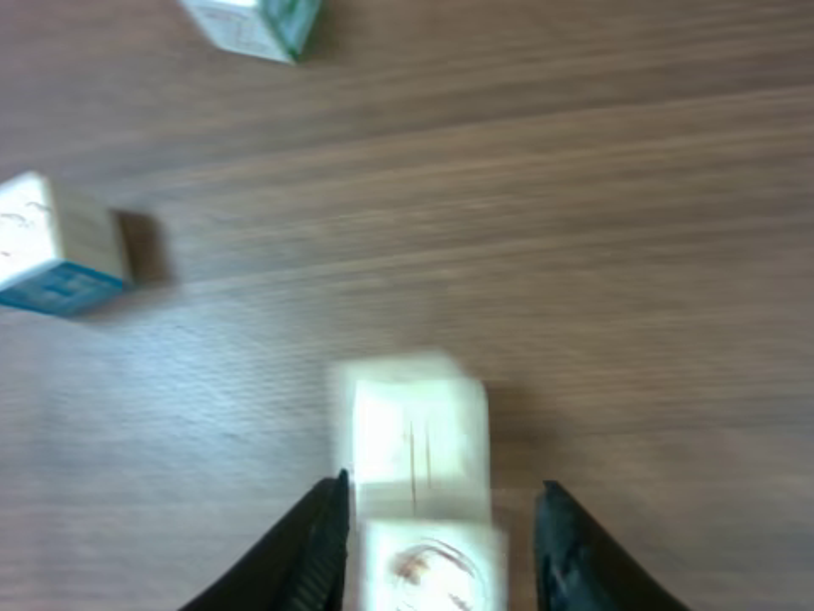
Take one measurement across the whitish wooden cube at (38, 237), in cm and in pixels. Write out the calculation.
Real span ≈ 4.6 cm
Edge pixels: (26, 173), (54, 315)
Apparent span = √((54 − 26)² + (315 − 173)²) = 145 px
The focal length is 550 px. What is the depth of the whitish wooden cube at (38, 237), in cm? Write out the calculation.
Distance = focal length × real span / apparent span = 550 × 4.6 / 145 = 17.4 cm
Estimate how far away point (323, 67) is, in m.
0.194
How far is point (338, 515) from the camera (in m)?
0.088
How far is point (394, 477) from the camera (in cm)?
11.0
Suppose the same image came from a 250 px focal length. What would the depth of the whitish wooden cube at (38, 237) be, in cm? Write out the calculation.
Distance = focal length × real span / apparent span = 250 × 4.6 / 145 = 7.9 cm
